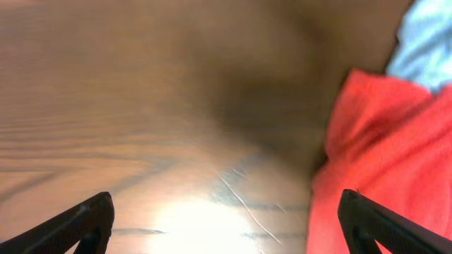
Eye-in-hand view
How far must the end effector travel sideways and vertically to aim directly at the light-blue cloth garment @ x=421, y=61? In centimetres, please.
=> right: 16.7; up: 4.1
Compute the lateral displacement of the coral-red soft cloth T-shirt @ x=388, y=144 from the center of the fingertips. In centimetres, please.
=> right: 13.6
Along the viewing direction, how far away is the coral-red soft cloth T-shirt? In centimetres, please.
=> 18.8
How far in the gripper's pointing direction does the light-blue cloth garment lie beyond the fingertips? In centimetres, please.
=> 12.8
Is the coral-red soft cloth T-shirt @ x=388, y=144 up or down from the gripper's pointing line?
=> down
